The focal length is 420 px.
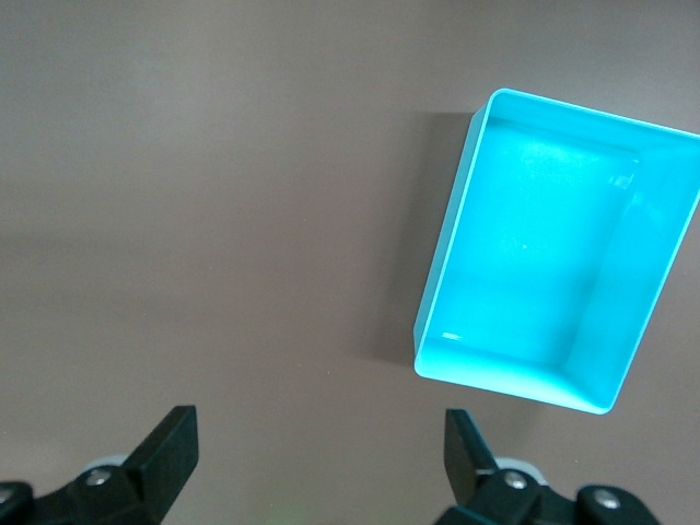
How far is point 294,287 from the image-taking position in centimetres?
57.2

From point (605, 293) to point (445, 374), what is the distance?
0.24 metres

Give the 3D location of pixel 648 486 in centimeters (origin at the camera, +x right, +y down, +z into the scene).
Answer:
(44.2, 33.2, 62.8)

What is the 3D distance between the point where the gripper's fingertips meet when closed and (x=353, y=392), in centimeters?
45.8

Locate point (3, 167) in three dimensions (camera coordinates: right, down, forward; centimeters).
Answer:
(-45.3, -12.5, 54.5)

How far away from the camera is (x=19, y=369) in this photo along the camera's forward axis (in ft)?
2.00

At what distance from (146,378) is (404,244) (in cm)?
41.7

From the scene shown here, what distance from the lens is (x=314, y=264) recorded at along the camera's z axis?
0.56m

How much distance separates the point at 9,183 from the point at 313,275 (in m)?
0.42

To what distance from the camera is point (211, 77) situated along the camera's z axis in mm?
515

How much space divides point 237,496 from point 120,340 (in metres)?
0.30

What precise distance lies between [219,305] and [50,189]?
0.27 m

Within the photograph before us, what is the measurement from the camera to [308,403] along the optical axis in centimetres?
61.1

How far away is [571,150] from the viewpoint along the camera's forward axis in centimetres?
52.3

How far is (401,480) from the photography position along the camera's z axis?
636mm

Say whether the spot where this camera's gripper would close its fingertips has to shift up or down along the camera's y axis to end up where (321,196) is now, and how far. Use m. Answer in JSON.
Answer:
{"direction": "up", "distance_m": 0.147}

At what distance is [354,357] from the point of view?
59.3 centimetres

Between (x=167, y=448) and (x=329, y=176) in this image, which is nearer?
(x=167, y=448)

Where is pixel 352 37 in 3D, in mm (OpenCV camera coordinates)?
(0, -270, 502)

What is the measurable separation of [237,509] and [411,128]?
0.62m

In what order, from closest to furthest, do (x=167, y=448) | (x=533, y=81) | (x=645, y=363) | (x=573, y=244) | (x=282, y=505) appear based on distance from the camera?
(x=167, y=448) < (x=533, y=81) < (x=573, y=244) < (x=645, y=363) < (x=282, y=505)

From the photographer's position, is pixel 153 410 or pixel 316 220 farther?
pixel 153 410

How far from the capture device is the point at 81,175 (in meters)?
0.55

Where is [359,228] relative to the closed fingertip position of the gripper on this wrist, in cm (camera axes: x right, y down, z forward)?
(1.9, -10.7, 38.9)

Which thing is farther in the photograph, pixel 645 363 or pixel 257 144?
pixel 645 363

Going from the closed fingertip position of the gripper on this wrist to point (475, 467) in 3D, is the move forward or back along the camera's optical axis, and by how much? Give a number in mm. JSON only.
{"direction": "back", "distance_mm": 51}

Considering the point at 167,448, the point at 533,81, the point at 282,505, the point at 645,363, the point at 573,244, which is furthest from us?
the point at 282,505
